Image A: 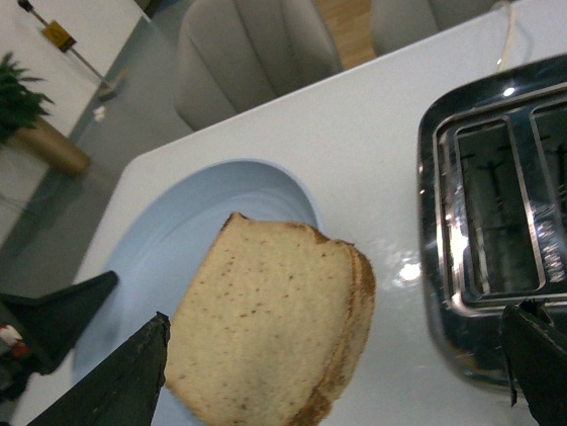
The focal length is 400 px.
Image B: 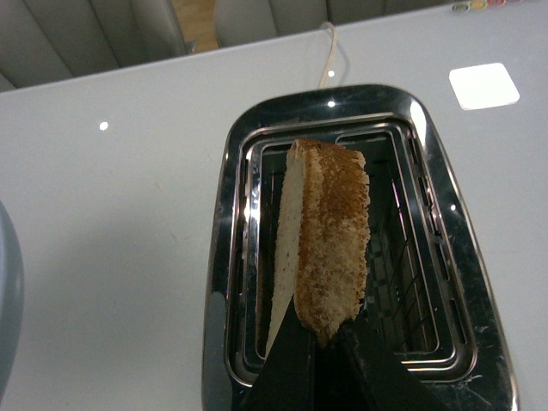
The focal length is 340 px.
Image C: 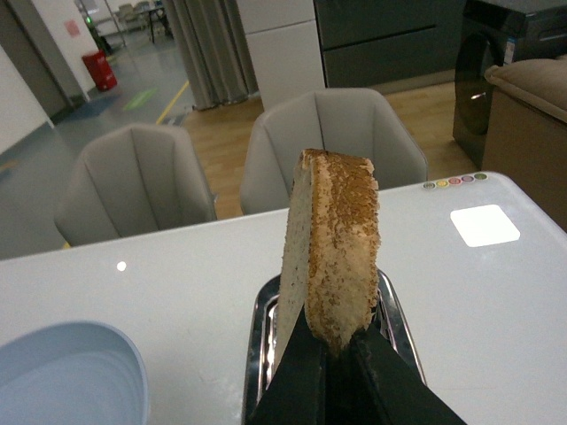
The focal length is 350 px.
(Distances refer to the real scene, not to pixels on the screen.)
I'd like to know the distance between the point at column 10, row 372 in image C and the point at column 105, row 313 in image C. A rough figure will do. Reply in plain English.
approx 433 mm

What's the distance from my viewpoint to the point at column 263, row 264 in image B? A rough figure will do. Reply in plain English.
203 mm or so.

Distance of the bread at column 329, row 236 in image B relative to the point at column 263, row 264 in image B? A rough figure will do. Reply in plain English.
Just about 124 mm.

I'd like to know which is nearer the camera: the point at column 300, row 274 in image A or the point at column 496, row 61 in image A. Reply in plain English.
The point at column 300, row 274 in image A is nearer.

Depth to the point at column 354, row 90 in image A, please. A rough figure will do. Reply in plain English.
Its depth is about 734 mm.

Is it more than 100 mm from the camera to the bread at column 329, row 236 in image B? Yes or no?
no

